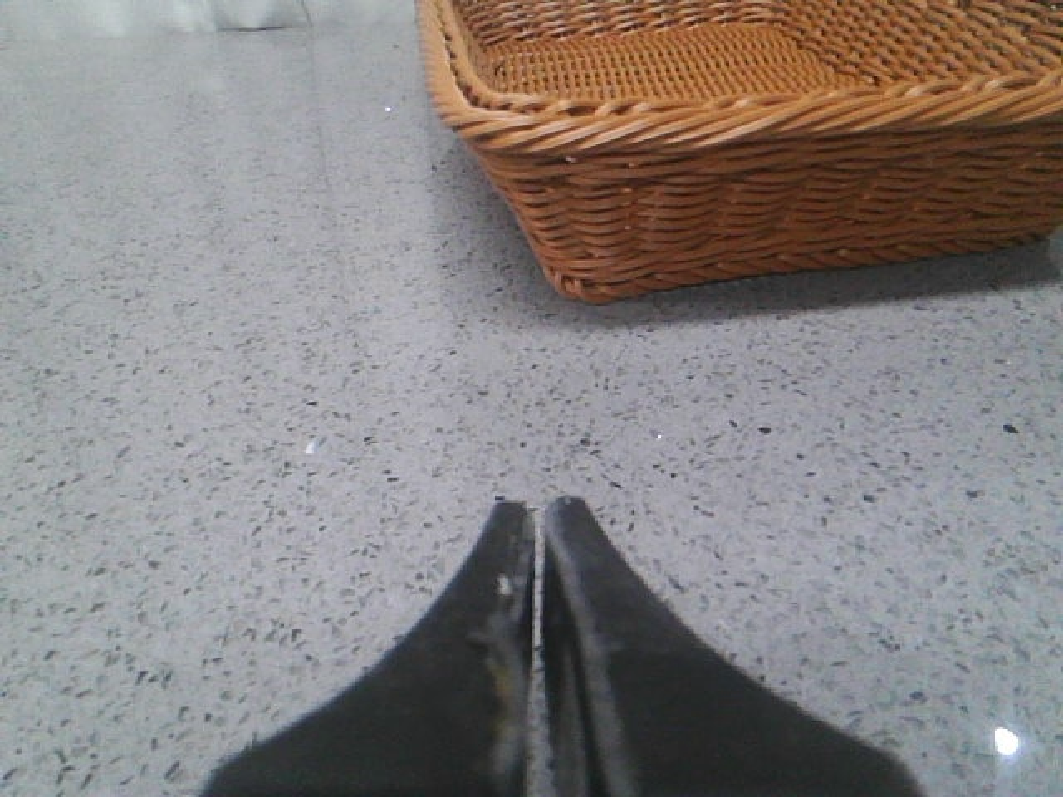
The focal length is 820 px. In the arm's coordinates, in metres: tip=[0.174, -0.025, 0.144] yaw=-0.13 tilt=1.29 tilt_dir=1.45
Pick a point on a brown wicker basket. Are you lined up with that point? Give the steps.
Brown wicker basket: pixel (748, 185)
Spot straight below the gripper: (528, 749)
Gap right in the picture ~ 0.058 m
Gap up in the picture ~ 0.131 m
Picture right, in the arm's axes = (cos(yaw), sin(yaw)) = (cos(-0.13), sin(-0.13)) = (0.992, -0.130)
Picture up, in the arm's axes = (-sin(yaw), cos(yaw)) = (0.130, 0.992)
Move = gap right * picture right + gap up * picture up = 0.058 * (0.992, -0.130) + 0.131 * (0.130, 0.992) = (0.075, 0.122) m
Target = tip + move = (0.174, -0.025) + (0.075, 0.122) = (0.249, 0.097) m
Distance to move = sqrt(0.075**2 + 0.122**2) = 0.143 m
Lined up (within 0.02 m)? 0.143 >= 0.02, so no
